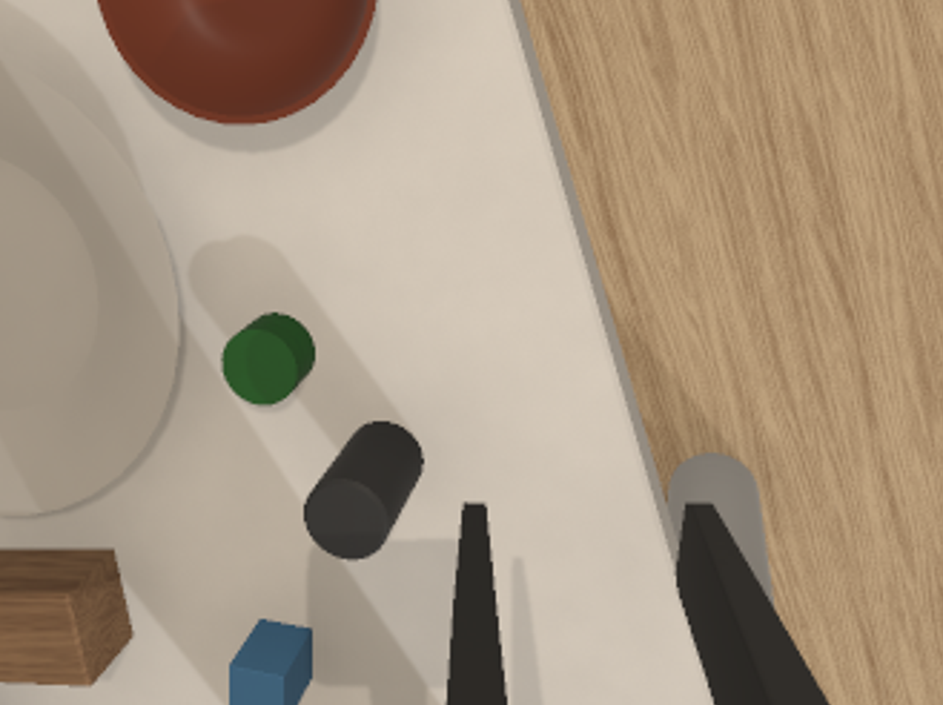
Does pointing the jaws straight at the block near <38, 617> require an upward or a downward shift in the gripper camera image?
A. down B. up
A.

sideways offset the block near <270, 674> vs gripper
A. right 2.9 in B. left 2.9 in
B.

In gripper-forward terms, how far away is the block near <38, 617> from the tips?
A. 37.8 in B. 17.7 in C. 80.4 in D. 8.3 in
D.

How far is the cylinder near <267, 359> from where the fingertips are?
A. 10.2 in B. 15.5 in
A.

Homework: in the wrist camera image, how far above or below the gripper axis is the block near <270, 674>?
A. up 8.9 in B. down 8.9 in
B.

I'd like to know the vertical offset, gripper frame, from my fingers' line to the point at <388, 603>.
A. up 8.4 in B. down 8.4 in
B.

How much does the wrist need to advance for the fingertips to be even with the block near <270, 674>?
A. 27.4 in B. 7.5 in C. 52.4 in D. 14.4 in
B.

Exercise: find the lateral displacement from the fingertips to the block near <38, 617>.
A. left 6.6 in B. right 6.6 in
A.

